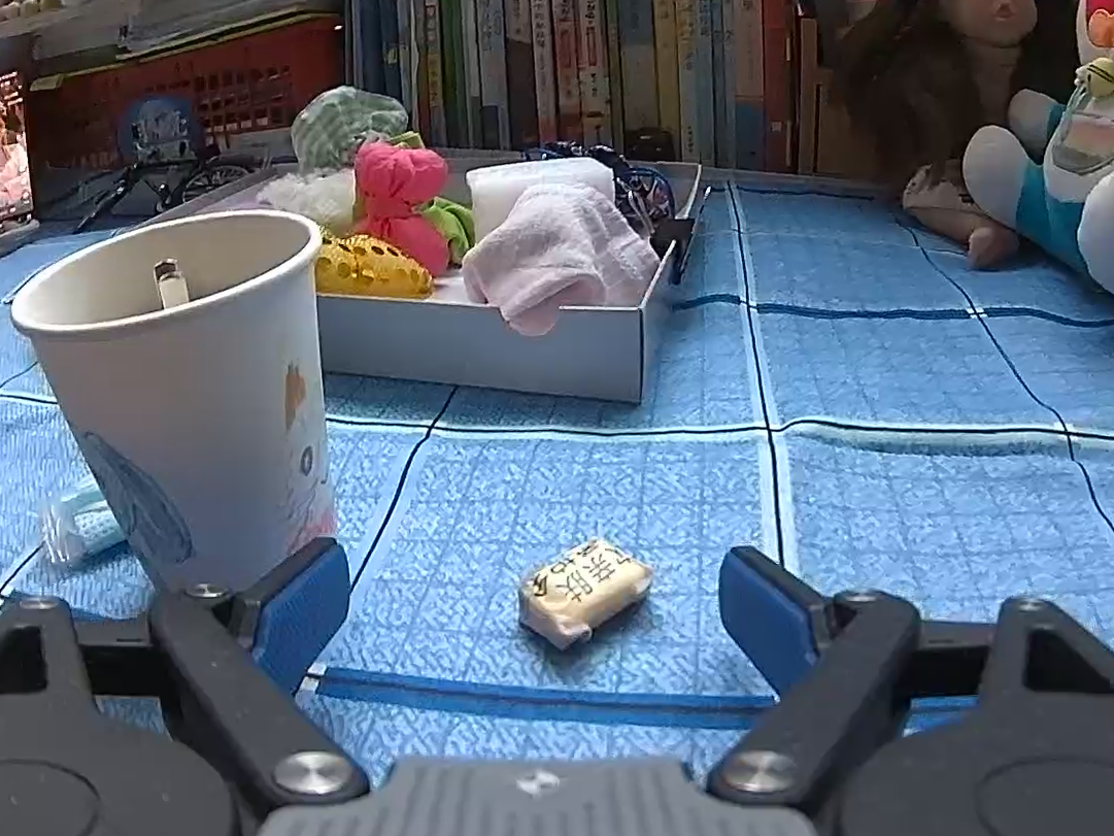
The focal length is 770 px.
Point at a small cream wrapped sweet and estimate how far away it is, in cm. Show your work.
Position in the image: (583, 605)
Edge pixels: (528, 628), (632, 555)
Size in the image = sqrt((632 - 528)**2 + (628 - 555)**2) = 127 px
True size ~ 3.0 cm
Depth = focal length * true size / size in the image = 770 * 3.0 / 127 = 18.2 cm
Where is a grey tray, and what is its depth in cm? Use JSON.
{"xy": [488, 340], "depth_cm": 26.8}
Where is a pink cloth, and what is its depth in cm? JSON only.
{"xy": [561, 263], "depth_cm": 26.7}
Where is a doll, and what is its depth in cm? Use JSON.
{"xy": [963, 31], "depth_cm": 40.6}
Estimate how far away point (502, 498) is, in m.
0.218
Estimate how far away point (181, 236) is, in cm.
18.8
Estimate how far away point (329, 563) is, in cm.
12.3
